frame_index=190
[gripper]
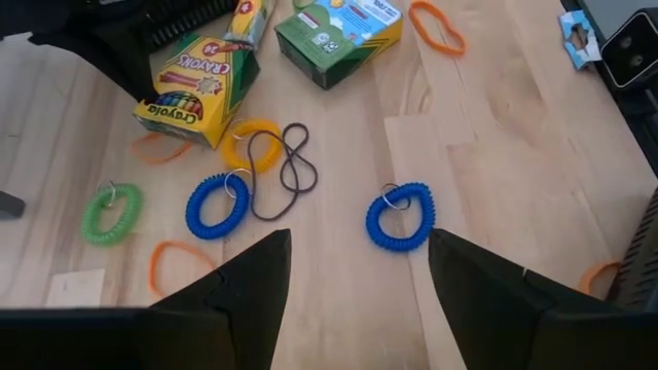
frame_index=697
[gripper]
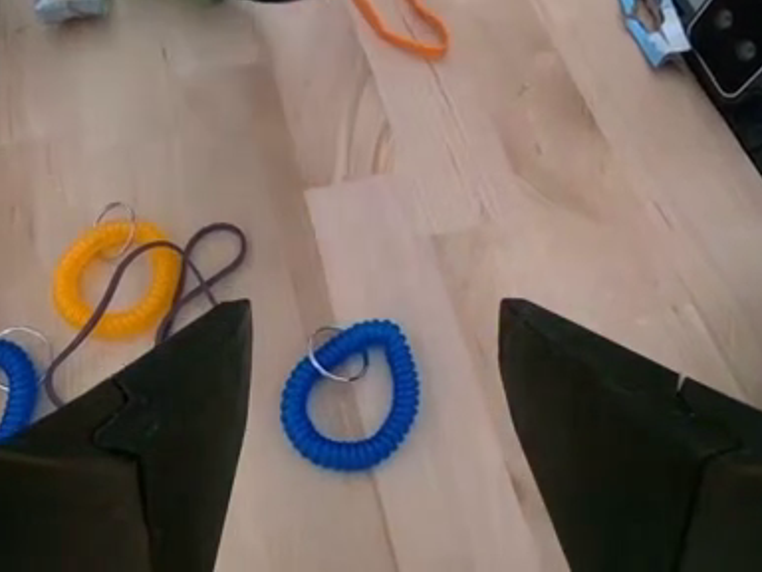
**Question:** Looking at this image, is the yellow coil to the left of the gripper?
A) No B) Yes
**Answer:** B

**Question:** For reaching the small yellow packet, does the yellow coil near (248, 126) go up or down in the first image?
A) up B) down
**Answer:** A

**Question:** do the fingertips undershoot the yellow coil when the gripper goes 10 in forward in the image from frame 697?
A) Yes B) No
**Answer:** B

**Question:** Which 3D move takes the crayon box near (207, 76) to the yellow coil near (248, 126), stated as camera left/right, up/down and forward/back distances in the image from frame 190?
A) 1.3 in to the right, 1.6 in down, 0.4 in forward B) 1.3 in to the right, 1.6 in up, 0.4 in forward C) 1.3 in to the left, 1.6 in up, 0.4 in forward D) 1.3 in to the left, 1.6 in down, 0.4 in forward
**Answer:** A

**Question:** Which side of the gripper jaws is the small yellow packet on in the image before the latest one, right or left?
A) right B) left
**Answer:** B

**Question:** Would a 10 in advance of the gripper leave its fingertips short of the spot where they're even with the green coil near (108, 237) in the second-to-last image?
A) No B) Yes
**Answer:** A

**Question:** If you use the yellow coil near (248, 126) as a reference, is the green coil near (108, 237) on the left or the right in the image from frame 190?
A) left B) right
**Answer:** A

